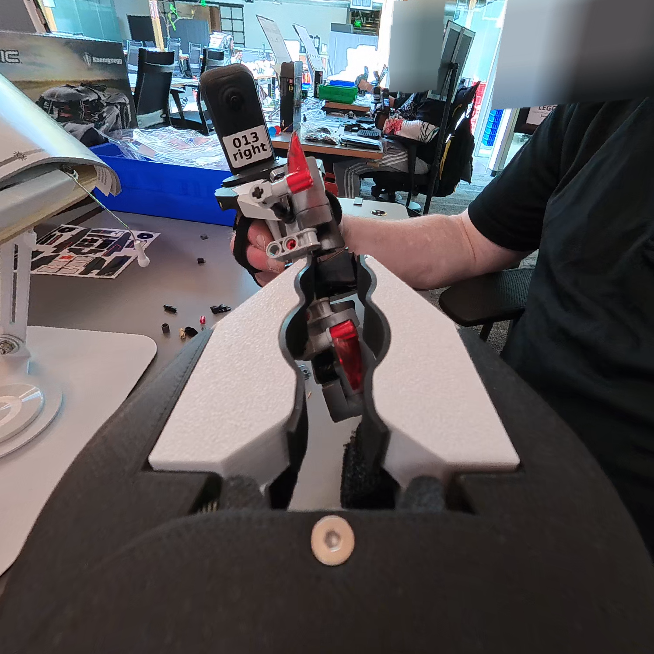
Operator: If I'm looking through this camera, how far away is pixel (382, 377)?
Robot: 8.1 cm.
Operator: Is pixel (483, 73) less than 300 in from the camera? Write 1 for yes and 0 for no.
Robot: 1
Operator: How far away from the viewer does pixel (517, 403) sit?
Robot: 7.4 cm.
